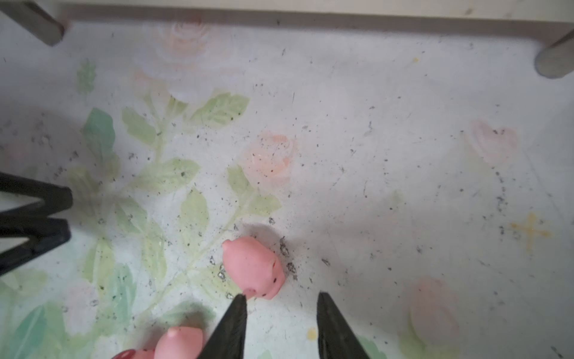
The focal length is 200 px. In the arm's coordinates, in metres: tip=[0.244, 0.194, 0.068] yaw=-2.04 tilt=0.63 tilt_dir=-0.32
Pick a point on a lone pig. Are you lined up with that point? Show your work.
Lone pig: pixel (253, 267)
Going straight down, the gripper lands at: (287, 273)
Offset right in the picture ≈ -0.021 m
Offset up in the picture ≈ 0.008 m
Picture right, in the arm's axes = (cos(yaw), sin(yaw)) = (cos(-2.04), sin(-2.04)) = (-0.452, -0.892)
Picture up, in the arm's axes = (-sin(yaw), cos(yaw)) = (0.892, -0.452)
Move = offset right · picture right + offset up · picture up = -0.021 · (-0.452, -0.892) + 0.008 · (0.892, -0.452) = (0.017, 0.015) m
New position = tip + move = (0.244, 0.194) + (0.017, 0.015) = (0.261, 0.209) m
Distance to move = √(0.017² + 0.015²) = 0.023 m
Lined up (within 0.02 m)? 0.023 ≥ 0.02, so no
